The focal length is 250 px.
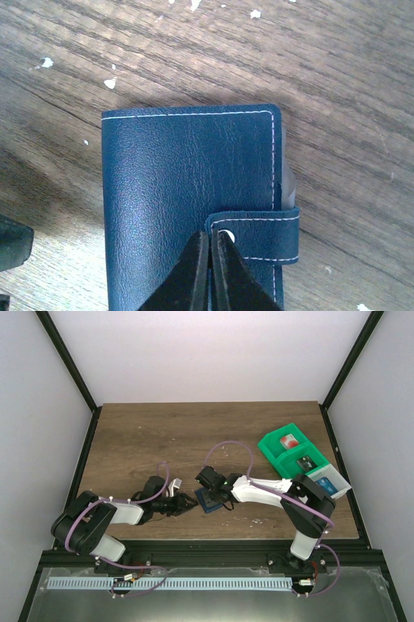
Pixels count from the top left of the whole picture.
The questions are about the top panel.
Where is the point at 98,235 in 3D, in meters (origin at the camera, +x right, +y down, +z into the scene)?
(-0.052, 0.039, 0.123)

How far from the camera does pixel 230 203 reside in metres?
0.099

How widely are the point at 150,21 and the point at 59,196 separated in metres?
0.095

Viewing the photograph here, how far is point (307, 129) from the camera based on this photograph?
113 mm

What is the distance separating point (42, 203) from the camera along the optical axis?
0.124 metres

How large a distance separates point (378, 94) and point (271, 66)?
1.91 inches

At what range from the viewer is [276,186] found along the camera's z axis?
0.098 m

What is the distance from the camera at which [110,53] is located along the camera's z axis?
11.8 cm

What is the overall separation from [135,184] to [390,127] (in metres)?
0.113

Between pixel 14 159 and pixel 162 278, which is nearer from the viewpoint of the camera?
pixel 162 278

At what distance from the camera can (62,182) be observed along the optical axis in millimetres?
123

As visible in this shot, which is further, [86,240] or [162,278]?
[86,240]

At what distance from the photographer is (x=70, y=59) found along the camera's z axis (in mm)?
120

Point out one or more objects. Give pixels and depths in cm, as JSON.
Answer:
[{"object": "snap strap", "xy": [259, 236], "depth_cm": 9.7}]

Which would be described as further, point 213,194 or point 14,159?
point 14,159

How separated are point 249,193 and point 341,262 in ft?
0.193

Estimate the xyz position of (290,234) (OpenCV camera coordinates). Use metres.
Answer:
(0.033, 0.031, 0.098)

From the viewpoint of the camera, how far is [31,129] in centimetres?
12.3
